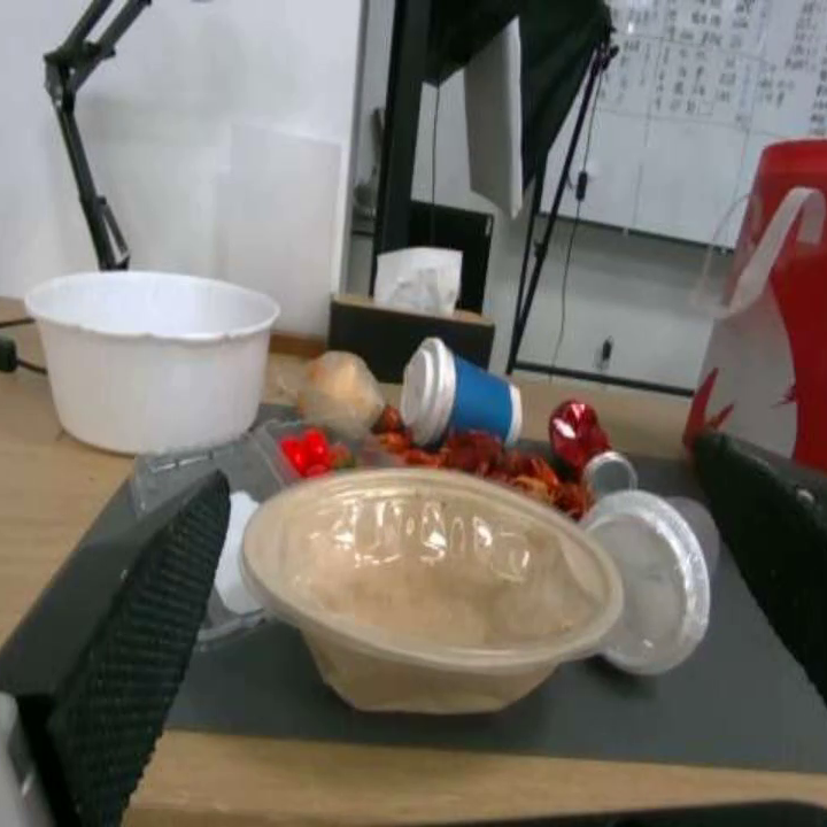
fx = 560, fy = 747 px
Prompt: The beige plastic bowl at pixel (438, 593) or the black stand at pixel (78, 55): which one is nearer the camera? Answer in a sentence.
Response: Pretty sure it's the beige plastic bowl.

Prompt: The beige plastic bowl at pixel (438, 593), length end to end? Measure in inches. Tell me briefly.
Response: 7.3 inches.

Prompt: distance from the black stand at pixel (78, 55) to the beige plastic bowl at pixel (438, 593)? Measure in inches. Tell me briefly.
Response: Best guess: 23.8 inches.

